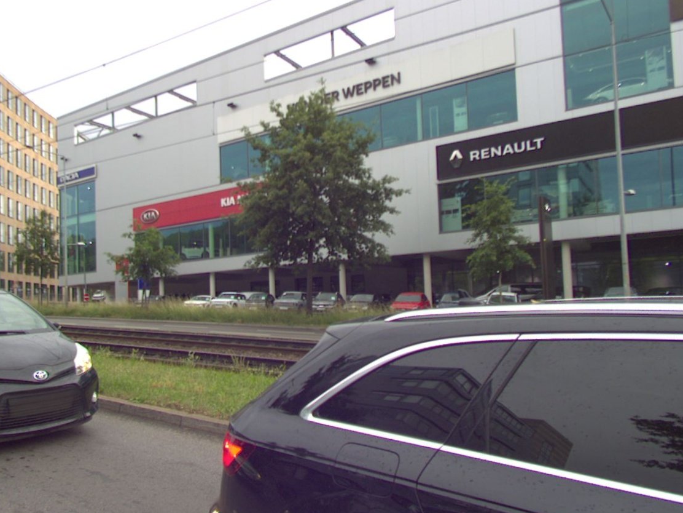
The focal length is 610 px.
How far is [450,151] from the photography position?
37.2m

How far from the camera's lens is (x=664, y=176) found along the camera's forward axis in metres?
31.9

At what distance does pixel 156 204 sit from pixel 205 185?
19.4 ft

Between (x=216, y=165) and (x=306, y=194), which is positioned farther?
(x=216, y=165)

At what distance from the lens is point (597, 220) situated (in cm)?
3312

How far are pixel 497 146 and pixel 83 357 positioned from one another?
3278 cm

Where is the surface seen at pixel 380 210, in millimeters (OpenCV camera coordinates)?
(1784, -2144, 30166)

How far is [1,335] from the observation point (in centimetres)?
556

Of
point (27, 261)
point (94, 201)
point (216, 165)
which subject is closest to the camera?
point (27, 261)

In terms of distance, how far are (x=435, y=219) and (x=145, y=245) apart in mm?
17475

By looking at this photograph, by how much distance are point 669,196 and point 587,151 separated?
14.1 feet

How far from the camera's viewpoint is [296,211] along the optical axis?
28.7m

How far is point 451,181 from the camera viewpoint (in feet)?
122

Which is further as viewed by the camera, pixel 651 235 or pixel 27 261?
pixel 27 261

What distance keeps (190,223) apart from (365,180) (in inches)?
809

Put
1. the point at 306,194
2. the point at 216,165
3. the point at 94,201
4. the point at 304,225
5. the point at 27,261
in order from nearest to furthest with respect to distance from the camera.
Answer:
the point at 306,194 → the point at 304,225 → the point at 27,261 → the point at 216,165 → the point at 94,201

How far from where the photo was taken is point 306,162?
2751 centimetres

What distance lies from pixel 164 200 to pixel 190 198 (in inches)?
130

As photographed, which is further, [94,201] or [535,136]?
[94,201]

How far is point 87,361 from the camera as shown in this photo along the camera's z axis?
5.88m

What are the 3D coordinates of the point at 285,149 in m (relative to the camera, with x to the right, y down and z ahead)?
(-2.87, -5.16, 30.57)

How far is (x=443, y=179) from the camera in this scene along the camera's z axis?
3745cm

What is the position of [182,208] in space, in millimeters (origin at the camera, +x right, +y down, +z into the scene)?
(-12958, -3815, 48840)
